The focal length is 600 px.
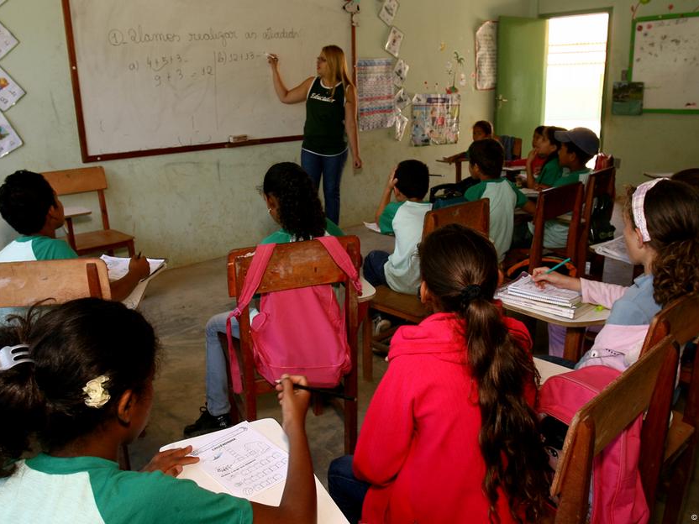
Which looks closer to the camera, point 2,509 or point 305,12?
point 2,509

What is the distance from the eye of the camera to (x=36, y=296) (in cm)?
171

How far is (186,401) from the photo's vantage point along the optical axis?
2.67m

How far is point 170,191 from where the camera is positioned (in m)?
4.45

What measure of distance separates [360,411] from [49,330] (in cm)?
182

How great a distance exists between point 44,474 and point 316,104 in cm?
405

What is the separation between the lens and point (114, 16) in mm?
3934

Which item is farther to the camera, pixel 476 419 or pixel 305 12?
pixel 305 12

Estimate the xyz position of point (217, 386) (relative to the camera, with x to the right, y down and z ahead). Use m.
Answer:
(-0.50, 0.47, 2.26)

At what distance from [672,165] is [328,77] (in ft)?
12.6

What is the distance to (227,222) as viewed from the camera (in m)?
4.83

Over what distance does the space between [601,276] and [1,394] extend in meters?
2.88

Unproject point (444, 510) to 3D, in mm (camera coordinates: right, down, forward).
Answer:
(175, 459, 1108)

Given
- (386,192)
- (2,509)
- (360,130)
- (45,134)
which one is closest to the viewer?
(2,509)

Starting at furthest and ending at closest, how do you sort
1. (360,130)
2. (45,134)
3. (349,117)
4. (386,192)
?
(360,130)
(349,117)
(45,134)
(386,192)

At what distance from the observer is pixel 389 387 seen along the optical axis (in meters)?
1.13

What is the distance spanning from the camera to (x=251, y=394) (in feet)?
6.21

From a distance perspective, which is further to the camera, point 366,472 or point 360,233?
point 360,233

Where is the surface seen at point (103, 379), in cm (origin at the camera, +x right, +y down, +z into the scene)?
(-36, 17, 88)

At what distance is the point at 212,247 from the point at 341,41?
6.85ft

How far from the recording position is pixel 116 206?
13.8ft

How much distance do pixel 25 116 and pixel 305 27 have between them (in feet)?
7.34

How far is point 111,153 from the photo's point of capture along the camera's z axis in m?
4.09
